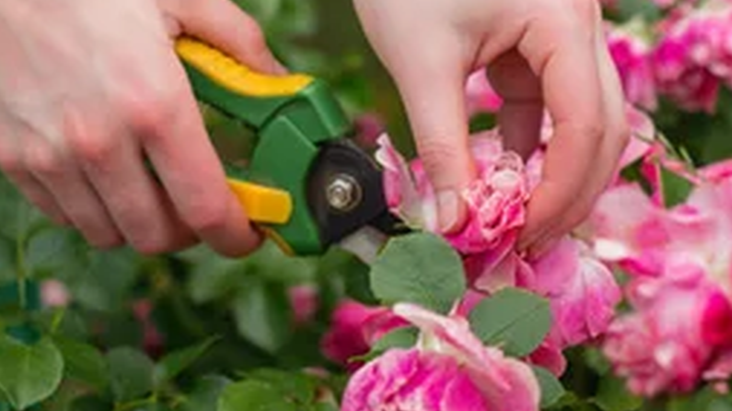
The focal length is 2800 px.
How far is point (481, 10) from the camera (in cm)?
95.1
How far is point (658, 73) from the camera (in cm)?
113.0
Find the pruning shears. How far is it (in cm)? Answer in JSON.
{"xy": [296, 157], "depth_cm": 94.7}
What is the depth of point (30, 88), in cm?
93.2
